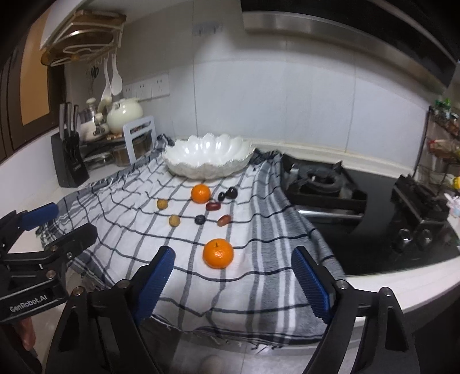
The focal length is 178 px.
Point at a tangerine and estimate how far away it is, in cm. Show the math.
Location: (218, 253)
Opposite edges: (202, 253), (233, 253)
Size in the image = 233 - 202 = 31 px
True size: about 4.6 cm
Depth = focal length * true size / size in the image = 178 * 4.6 / 31 = 26.4 cm
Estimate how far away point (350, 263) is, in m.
0.239
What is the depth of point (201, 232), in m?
0.322
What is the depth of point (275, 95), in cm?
52.8
